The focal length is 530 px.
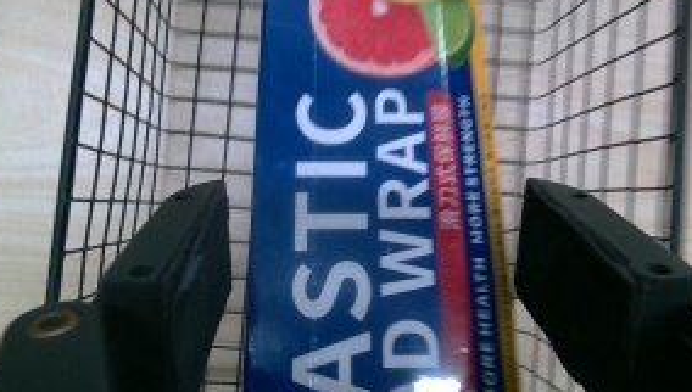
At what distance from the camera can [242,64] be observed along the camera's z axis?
201 mm

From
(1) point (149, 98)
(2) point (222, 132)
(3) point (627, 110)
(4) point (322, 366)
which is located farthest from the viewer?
(3) point (627, 110)

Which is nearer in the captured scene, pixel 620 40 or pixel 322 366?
pixel 322 366

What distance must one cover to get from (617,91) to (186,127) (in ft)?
0.570

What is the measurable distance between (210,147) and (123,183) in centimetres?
3.5

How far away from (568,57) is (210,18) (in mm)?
144

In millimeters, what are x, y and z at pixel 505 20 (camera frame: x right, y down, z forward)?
(64, -71, 215)

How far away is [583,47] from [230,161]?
0.150 metres

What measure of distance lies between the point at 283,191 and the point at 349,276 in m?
0.020

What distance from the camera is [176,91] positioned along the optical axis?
0.197 meters

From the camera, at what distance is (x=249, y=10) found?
20.1 cm

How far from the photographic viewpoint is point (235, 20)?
20.0 centimetres

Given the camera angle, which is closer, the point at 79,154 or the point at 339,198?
the point at 339,198

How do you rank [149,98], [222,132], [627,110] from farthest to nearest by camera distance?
[627,110] → [222,132] → [149,98]

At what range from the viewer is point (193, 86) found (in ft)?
0.650

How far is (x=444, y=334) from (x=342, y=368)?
0.020m

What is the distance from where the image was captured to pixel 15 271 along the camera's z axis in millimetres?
193

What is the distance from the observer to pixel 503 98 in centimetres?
21.5

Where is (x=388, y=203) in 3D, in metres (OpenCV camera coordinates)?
(0.008, 0.001, 0.100)

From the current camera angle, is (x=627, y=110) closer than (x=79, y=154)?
No

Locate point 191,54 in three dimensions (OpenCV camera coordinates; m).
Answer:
(-0.059, -0.054, 0.198)

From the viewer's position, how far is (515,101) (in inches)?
8.48

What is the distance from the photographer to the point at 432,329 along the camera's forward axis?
9.5 cm
